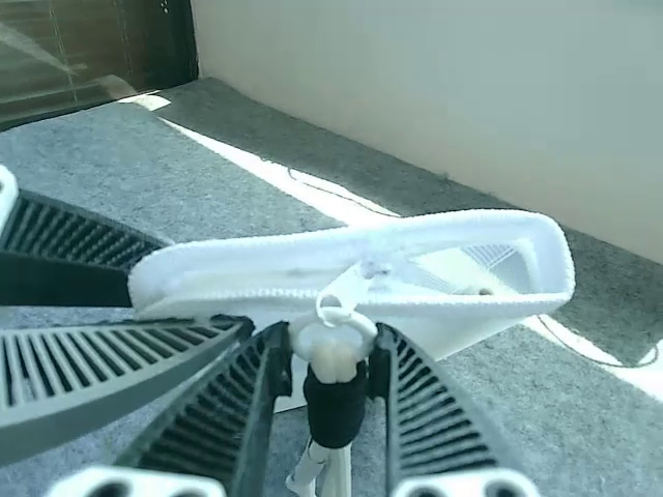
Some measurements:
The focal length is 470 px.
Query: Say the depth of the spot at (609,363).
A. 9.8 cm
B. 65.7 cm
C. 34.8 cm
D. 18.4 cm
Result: C. 34.8 cm
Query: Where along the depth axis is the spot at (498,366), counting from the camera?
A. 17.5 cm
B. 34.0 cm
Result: B. 34.0 cm
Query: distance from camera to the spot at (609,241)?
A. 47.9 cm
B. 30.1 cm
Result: A. 47.9 cm
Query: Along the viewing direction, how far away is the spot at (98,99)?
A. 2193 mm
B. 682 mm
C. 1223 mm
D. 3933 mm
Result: B. 682 mm
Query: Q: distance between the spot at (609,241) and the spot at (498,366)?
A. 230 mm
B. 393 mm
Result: A. 230 mm
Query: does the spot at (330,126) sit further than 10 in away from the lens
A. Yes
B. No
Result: A. Yes
